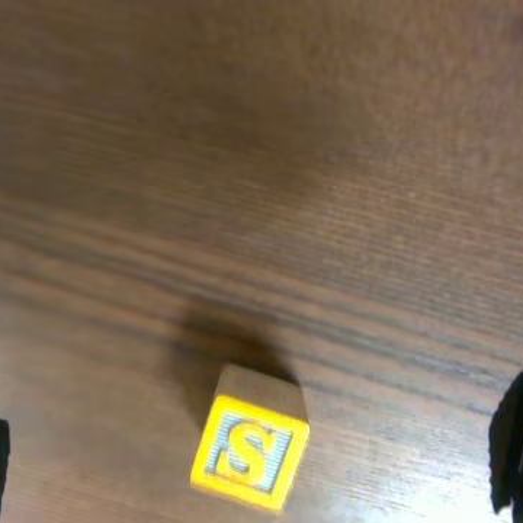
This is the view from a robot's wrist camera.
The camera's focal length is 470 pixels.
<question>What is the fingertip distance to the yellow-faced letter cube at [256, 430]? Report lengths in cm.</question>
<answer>Close to 1.9cm.</answer>
